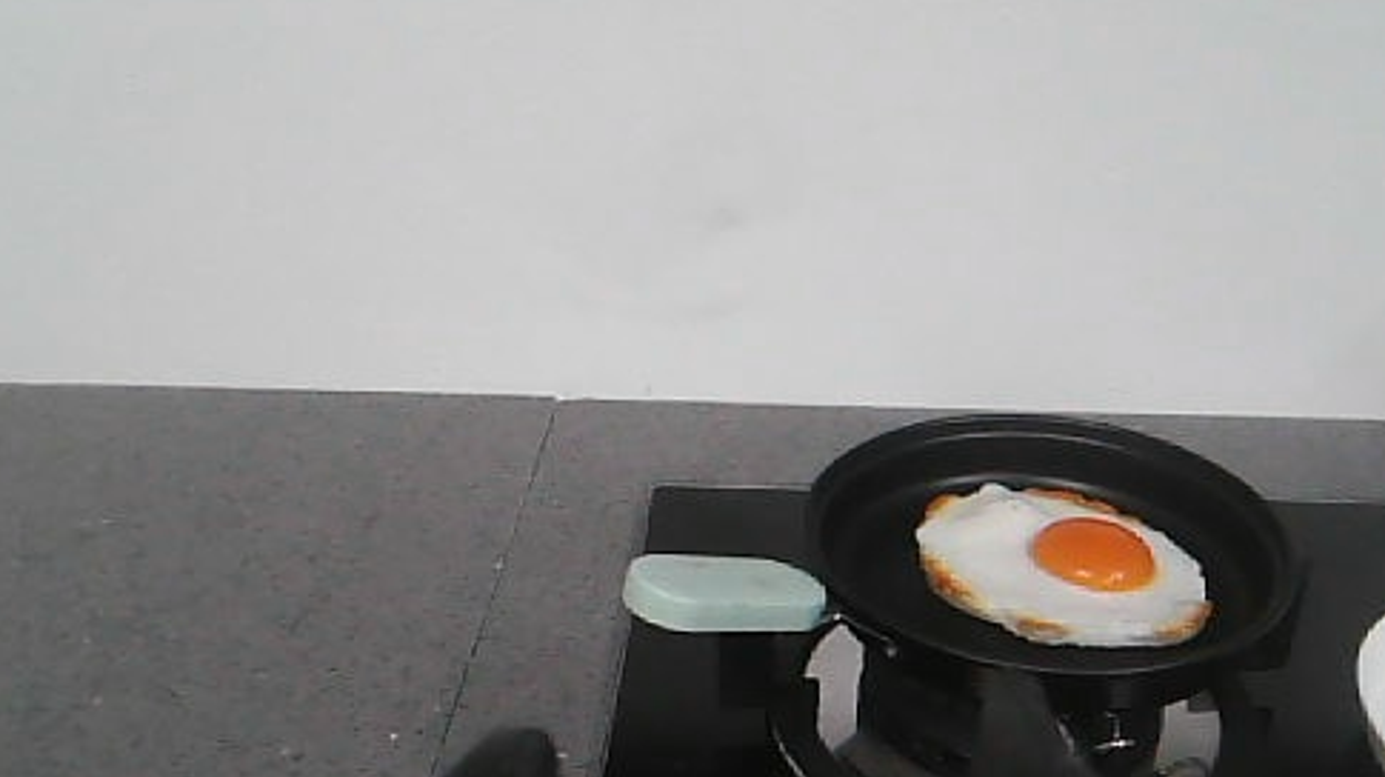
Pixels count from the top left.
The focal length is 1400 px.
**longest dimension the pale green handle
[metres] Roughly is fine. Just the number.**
0.06

